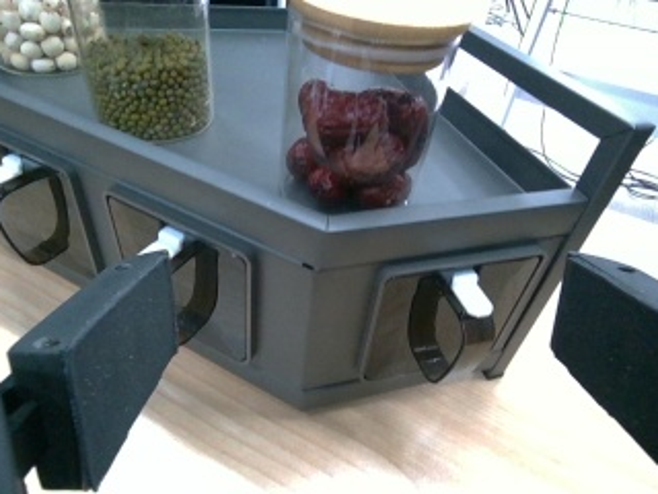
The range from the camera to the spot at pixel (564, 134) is 2.208m.
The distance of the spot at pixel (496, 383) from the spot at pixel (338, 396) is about 0.098m.
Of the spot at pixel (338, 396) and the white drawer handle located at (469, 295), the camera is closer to the white drawer handle located at (469, 295).
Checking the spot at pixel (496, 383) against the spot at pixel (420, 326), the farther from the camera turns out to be the spot at pixel (496, 383).
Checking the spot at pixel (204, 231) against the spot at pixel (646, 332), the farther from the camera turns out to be the spot at pixel (204, 231).
